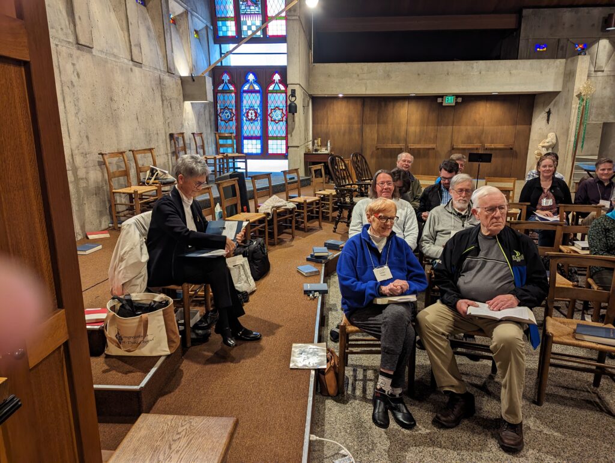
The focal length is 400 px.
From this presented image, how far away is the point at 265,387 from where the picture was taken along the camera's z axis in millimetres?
2357

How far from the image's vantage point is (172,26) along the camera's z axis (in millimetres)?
7883

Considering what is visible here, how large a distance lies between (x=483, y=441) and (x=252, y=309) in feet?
6.36

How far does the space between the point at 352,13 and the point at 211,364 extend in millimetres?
10532

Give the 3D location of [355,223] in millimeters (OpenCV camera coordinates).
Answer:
(408, -66, 3396)

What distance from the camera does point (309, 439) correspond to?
6.46 ft

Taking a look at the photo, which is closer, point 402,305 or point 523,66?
point 402,305

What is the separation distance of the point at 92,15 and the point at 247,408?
5.30 m

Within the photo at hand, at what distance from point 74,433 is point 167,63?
7.38m

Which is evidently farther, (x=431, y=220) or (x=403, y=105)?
(x=403, y=105)

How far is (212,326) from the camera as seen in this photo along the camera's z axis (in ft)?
10.0

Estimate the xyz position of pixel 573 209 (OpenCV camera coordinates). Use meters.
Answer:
(2.66, -0.22, 4.02)

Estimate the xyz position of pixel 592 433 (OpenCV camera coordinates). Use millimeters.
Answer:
(1539, 1093, 2172)

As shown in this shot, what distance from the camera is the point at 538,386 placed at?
7.83ft

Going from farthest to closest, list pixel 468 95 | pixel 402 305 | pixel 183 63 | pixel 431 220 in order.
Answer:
pixel 468 95, pixel 183 63, pixel 431 220, pixel 402 305

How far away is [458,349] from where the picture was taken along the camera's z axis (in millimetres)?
3008

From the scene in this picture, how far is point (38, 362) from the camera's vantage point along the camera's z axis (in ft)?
3.12

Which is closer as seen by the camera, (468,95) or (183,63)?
(183,63)

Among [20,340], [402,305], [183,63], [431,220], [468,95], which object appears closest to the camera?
[20,340]

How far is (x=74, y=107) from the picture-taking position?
4820 millimetres

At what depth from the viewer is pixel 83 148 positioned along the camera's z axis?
16.5 feet

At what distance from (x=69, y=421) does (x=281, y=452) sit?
3.59 ft

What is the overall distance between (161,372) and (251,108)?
9.22 m
